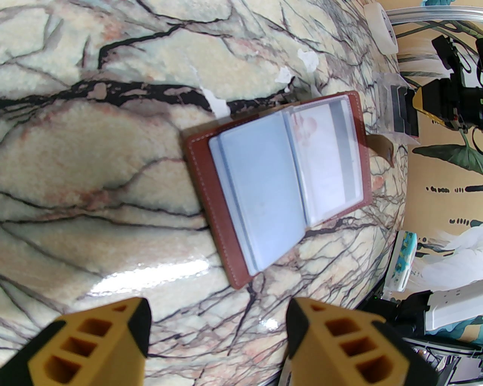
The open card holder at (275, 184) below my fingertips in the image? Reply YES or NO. NO.
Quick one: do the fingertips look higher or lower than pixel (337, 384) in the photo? Higher.
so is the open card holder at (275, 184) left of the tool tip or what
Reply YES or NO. NO.
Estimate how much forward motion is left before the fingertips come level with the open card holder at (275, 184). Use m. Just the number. 0.082
